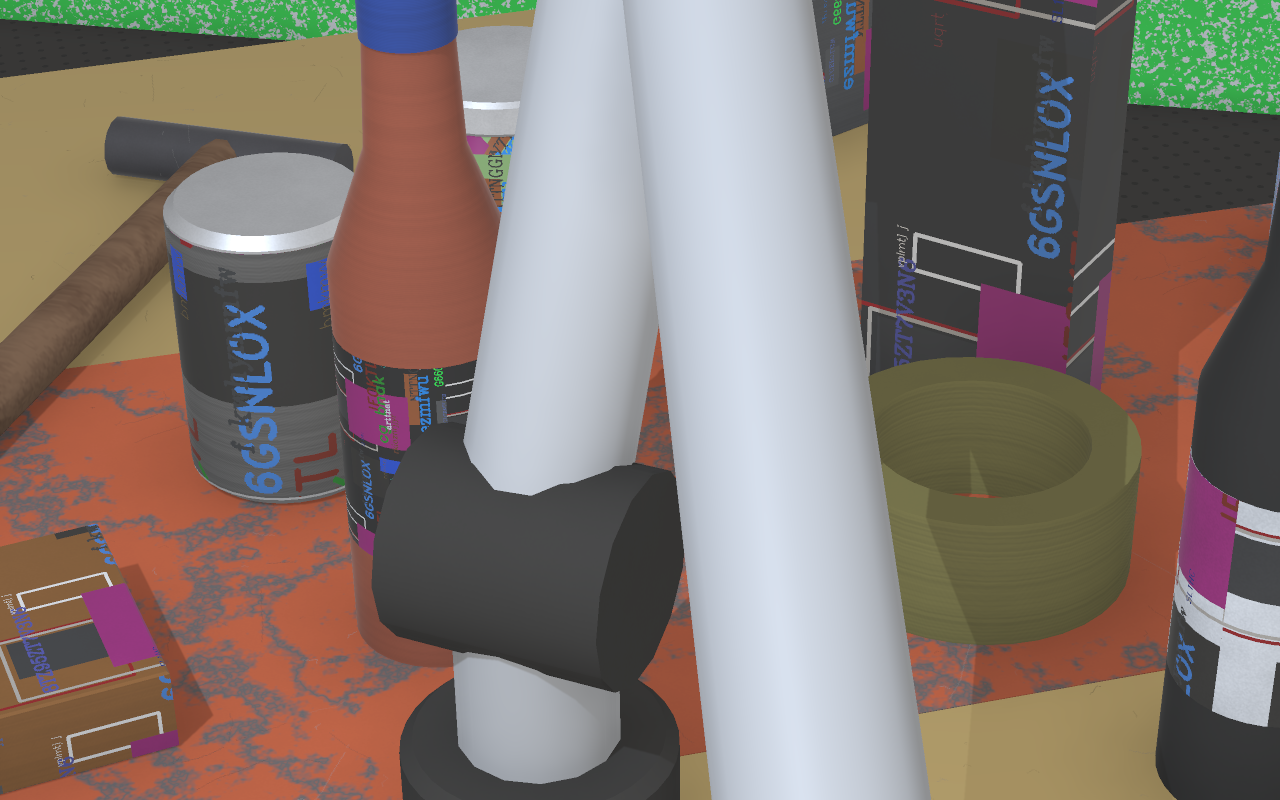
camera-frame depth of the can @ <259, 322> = 0.898 m
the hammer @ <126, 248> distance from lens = 1.063 m
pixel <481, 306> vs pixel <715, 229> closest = pixel <715, 229>
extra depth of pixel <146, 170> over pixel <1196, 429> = 0.419 m
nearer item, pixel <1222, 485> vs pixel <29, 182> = pixel <1222, 485>
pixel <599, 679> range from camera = 0.712 m
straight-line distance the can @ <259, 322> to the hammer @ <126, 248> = 0.187 m
